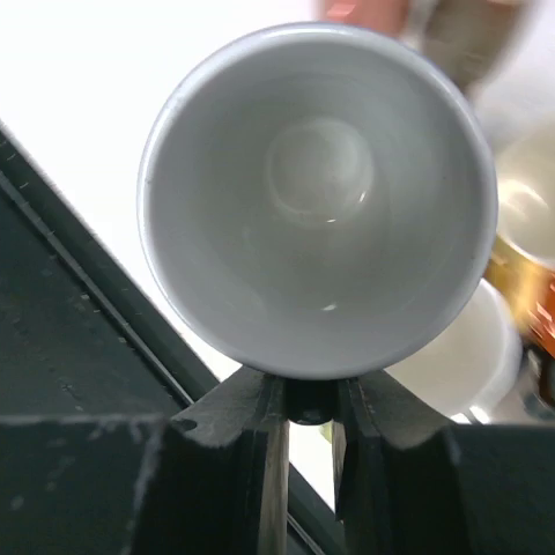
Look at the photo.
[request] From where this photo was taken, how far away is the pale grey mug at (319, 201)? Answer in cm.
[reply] 12.4 cm
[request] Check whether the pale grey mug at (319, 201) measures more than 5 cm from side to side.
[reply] Yes
